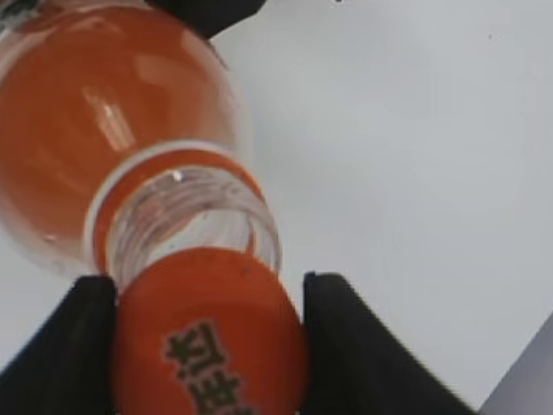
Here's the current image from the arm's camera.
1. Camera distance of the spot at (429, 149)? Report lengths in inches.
Roughly 16.4 inches.
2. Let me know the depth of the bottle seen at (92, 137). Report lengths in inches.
5.8 inches.
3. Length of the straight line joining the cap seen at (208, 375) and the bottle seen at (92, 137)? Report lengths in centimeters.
Roughly 6.1 centimeters in a straight line.
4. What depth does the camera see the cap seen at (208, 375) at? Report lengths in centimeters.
Close to 10.6 centimeters.
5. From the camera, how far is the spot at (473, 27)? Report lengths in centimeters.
40.1 centimeters, roughly.
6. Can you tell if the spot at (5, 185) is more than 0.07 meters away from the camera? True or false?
True.
